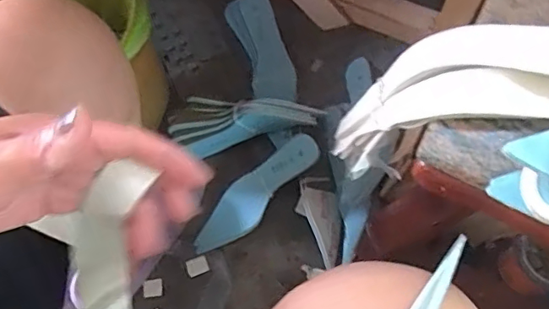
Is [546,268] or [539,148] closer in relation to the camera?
[539,148]

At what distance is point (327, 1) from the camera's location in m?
0.769

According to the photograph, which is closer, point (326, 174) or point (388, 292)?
point (388, 292)

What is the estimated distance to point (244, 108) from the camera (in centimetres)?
84.3

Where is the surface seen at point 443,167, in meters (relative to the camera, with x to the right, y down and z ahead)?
(0.130, 0.010, 0.414)

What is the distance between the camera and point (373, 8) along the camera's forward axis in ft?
2.536

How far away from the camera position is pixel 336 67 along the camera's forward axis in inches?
37.67

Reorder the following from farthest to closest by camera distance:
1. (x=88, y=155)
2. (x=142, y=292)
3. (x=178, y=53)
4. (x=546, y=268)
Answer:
(x=178, y=53) → (x=142, y=292) → (x=546, y=268) → (x=88, y=155)

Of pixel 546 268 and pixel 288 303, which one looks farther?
pixel 546 268

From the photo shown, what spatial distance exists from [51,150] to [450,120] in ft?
0.976

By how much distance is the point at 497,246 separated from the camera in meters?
0.729

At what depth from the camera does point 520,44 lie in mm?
408

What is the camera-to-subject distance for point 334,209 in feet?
2.769

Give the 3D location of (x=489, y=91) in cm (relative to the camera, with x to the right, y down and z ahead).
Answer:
(16.2, -4.7, 40.7)

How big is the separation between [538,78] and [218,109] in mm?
567

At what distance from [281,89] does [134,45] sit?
0.985 ft

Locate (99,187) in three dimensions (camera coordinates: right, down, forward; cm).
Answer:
(-9.9, 1.8, 30.4)

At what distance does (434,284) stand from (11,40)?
37.9cm

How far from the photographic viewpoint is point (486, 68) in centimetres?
40.8

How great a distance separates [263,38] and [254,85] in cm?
8.0

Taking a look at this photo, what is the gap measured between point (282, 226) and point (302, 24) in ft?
1.211

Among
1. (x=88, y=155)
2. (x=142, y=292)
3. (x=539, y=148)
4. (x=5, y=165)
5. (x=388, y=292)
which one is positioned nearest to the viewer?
(x=5, y=165)

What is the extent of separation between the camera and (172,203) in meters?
0.296
